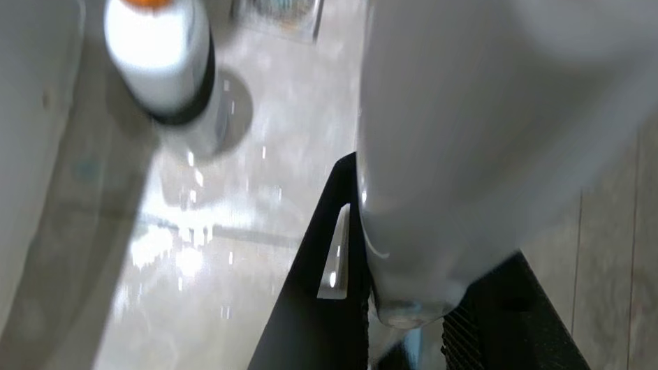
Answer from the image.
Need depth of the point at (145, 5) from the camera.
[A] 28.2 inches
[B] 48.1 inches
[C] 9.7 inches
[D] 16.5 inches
[C]
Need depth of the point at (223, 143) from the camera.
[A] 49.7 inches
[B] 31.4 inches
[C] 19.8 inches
[C]
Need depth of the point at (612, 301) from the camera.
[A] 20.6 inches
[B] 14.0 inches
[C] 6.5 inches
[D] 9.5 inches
[A]
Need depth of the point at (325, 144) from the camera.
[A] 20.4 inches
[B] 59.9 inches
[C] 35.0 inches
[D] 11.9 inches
[A]
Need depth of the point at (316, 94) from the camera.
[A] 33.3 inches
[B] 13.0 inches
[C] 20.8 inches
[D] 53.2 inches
[C]
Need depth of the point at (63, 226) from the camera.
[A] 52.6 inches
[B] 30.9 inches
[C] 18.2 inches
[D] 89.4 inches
[C]
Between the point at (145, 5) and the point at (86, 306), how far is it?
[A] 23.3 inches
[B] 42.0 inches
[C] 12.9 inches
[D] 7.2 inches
[C]
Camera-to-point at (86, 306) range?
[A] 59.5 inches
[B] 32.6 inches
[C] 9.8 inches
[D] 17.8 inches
[D]
